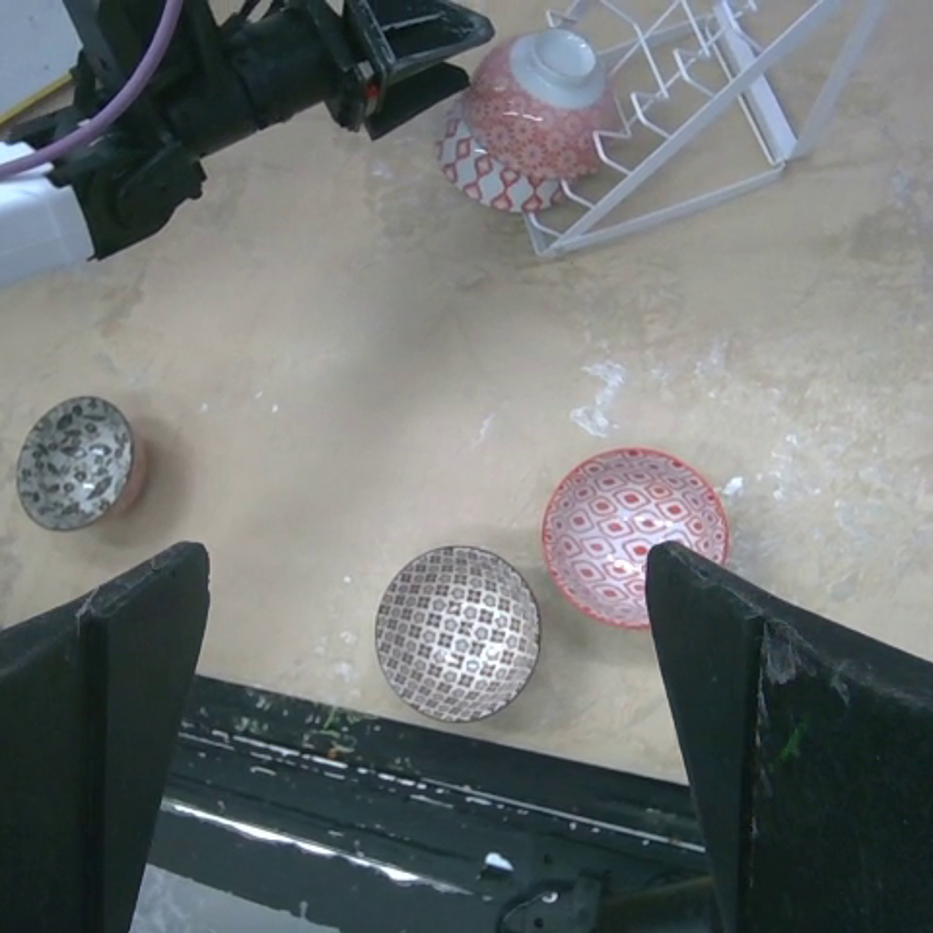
The bowl at [626, 500] closer than 20 cm to the fingertips?
no
